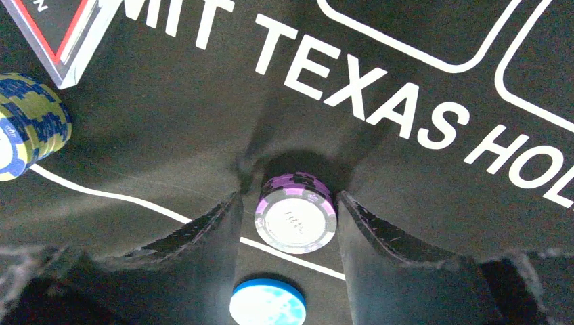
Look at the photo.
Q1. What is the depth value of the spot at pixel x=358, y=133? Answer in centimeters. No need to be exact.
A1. Looks like 13 cm.

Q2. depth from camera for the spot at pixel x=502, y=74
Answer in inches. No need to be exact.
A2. That's 5 in.

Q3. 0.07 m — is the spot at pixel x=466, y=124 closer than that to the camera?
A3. No

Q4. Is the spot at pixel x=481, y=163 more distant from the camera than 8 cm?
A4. Yes

